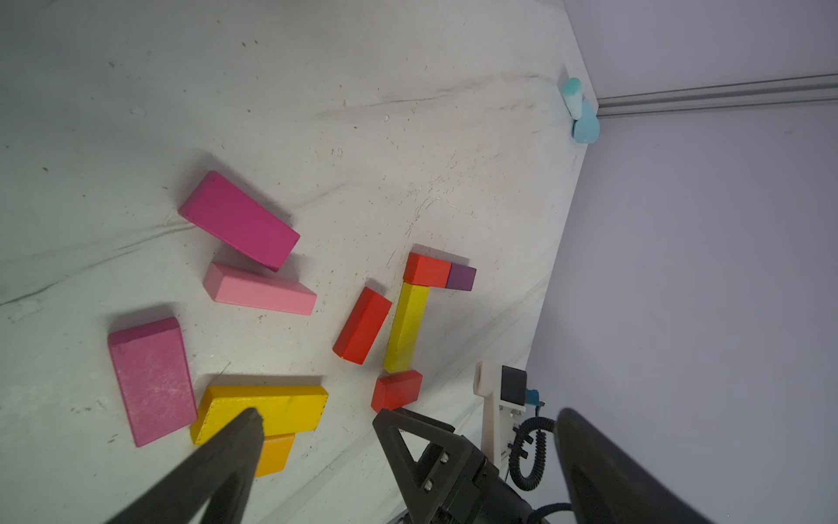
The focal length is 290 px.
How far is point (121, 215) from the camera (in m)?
0.147
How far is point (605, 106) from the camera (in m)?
0.658
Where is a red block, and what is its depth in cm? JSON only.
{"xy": [371, 310], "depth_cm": 26.4}
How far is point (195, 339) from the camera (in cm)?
18.2
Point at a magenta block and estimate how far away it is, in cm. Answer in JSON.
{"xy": [146, 348], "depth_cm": 15.3}
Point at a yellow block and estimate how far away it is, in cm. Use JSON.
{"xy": [414, 293], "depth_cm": 30.5}
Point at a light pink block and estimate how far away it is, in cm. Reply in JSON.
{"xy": [234, 286], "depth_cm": 16.5}
